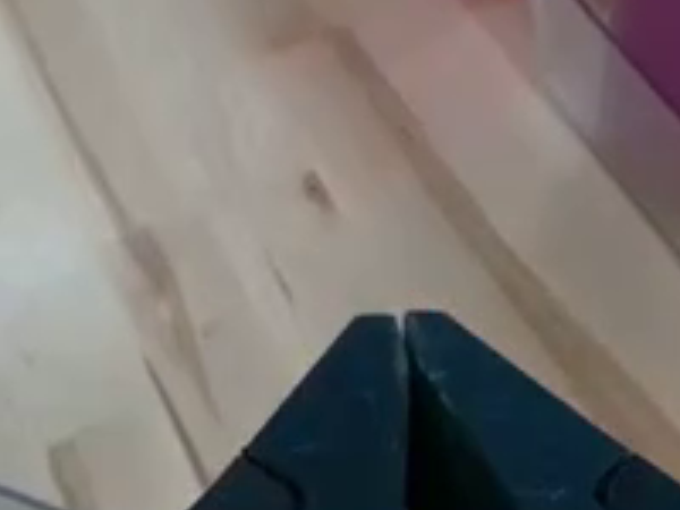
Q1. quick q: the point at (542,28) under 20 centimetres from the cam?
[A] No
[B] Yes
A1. [A] No

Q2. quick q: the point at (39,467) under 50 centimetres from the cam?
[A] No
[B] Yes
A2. [B] Yes

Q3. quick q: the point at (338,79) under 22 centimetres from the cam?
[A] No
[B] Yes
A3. [A] No

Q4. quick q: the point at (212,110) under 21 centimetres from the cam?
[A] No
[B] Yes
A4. [A] No

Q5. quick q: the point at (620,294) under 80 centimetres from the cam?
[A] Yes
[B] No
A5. [A] Yes

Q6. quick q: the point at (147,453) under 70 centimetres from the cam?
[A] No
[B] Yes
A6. [B] Yes

